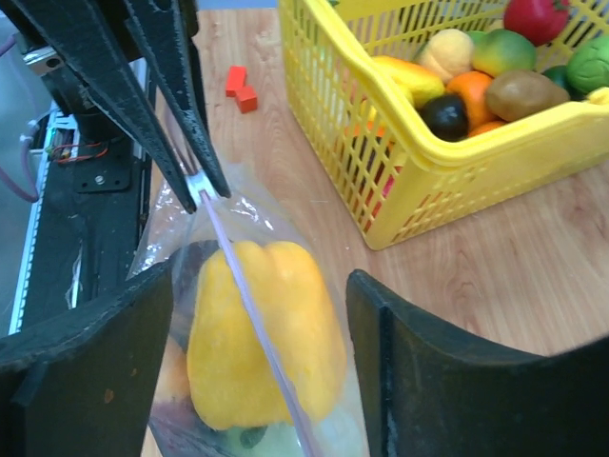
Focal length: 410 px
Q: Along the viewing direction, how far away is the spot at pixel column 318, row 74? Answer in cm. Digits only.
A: 41.6
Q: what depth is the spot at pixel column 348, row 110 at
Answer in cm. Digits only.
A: 38.3
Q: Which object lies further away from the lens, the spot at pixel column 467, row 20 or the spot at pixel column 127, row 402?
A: spot at pixel column 467, row 20
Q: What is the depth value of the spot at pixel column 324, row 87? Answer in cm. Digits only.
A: 41.4
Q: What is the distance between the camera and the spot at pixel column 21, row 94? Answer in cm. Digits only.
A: 55.5
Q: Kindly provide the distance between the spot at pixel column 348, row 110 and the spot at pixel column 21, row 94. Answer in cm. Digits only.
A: 48.8
